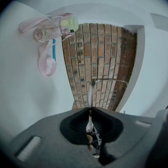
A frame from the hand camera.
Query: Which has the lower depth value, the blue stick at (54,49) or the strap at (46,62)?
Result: the strap
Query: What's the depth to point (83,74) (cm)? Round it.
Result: approximately 49 cm
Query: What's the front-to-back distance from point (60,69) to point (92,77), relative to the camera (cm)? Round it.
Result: approximately 13 cm
